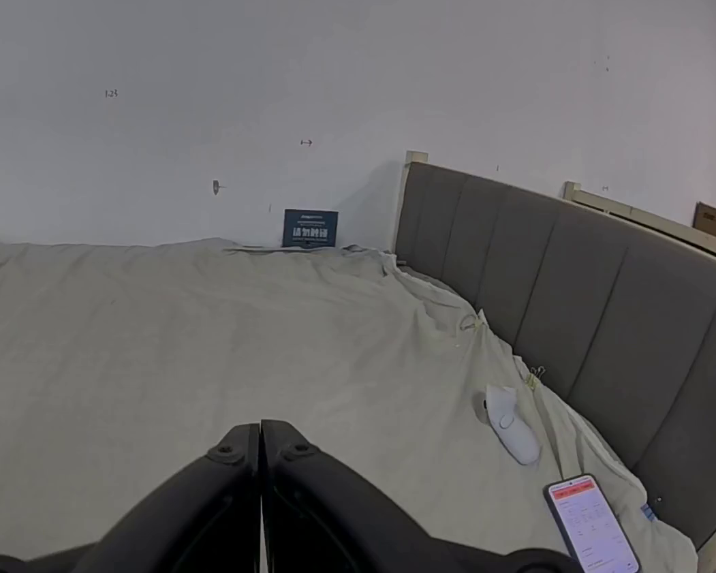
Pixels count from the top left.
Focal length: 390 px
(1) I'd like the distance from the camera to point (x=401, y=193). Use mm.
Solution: around 1238 mm
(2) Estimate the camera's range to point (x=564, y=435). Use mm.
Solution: around 500 mm
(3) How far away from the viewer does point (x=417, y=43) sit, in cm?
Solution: around 112.4 cm
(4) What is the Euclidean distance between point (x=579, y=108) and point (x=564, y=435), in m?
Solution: around 1.508 m
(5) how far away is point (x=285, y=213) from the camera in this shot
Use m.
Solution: around 1.206 m
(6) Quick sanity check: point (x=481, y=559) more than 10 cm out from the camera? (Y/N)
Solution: N
